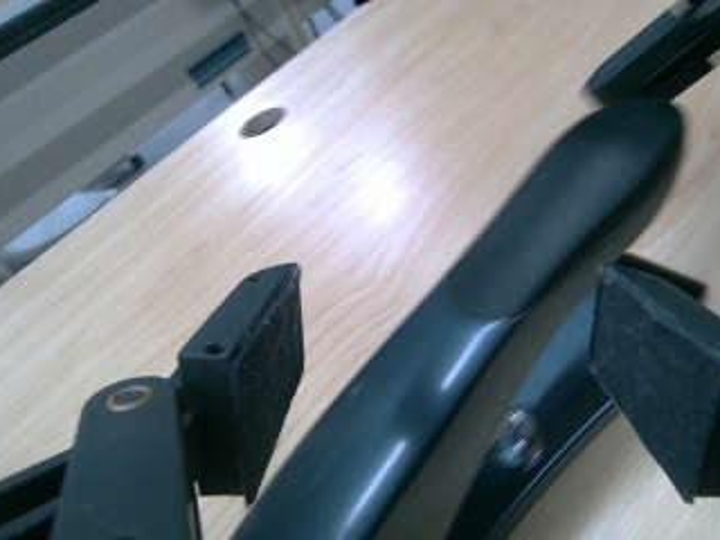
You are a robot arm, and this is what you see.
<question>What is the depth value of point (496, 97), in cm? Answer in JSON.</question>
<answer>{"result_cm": 36.0}</answer>
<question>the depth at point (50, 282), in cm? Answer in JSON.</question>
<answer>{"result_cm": 44.2}</answer>
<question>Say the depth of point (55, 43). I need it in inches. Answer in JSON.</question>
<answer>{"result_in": 50.5}</answer>
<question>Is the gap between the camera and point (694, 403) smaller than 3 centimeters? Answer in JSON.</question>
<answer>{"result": false}</answer>
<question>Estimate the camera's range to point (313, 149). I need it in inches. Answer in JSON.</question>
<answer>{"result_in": 16.5}</answer>
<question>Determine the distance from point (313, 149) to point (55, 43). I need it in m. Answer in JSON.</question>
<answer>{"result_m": 1.223}</answer>
